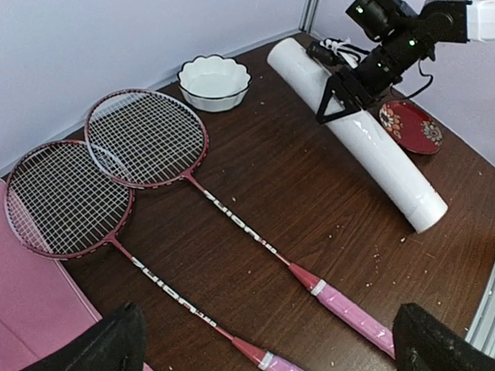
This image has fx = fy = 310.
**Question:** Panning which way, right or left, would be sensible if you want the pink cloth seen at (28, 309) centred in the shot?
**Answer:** left

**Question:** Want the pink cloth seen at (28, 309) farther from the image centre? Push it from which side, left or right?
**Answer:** right

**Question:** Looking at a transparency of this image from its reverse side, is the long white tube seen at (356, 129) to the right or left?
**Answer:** left

